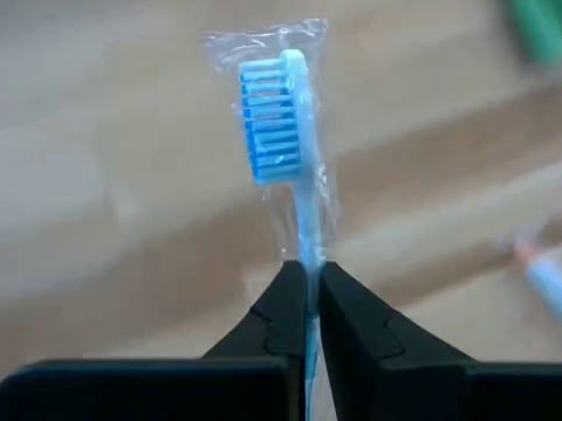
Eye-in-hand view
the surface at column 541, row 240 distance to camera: 21.8 cm.
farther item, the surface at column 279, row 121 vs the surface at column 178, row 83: The surface at column 178, row 83.
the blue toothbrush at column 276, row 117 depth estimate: 9.1 cm.
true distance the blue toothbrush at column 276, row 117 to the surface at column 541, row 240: 20.1 cm.
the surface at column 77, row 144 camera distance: 18.0 cm.
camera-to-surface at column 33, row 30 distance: 18.0 cm.
